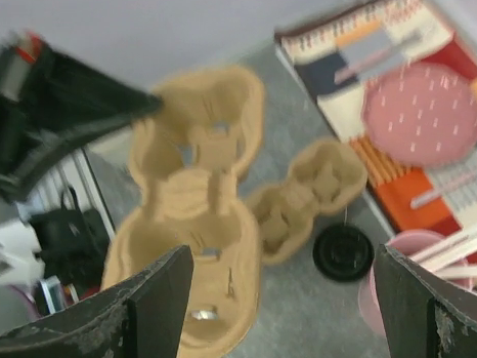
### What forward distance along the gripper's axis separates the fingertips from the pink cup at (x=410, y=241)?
7.1 in.

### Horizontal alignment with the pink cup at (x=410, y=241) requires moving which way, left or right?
Right.

